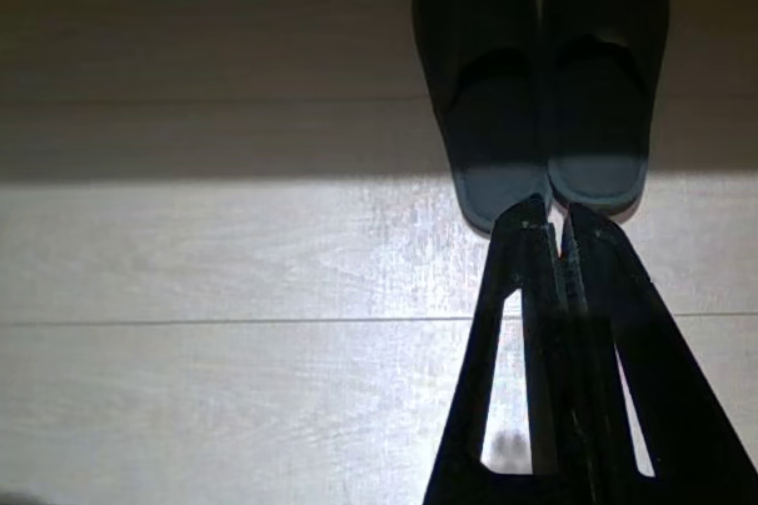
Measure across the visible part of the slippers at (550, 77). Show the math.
True span ≈ 20.3 cm
Edge pixels: (428, 94), (662, 62)
Apparent span = √((662 - 428)² + (94 - 62)²) = 236 px
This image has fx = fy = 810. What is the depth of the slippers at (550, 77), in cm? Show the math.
Depth = focal length × true span / apparent span = 810 × 20.3 / 236 = 69.7 cm
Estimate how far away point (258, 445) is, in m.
0.622
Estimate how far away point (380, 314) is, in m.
0.652
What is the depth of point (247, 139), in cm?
69.2
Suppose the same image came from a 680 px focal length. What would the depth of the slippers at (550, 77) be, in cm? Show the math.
Depth = focal length × true span / apparent span = 680 × 20.3 / 236 = 58.5 cm
